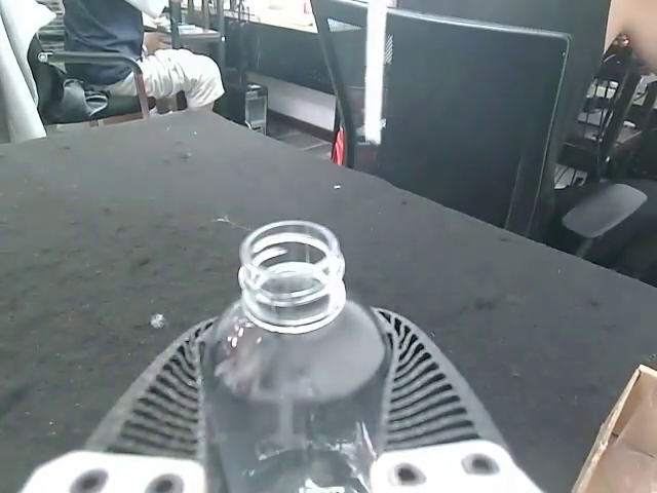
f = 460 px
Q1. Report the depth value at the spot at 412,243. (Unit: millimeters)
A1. 410 mm

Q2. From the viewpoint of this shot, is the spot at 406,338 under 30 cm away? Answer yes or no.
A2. yes

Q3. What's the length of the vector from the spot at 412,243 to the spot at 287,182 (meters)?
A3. 0.169 m

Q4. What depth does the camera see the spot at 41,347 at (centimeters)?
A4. 28.7 cm

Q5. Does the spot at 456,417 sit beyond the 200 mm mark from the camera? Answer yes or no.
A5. no

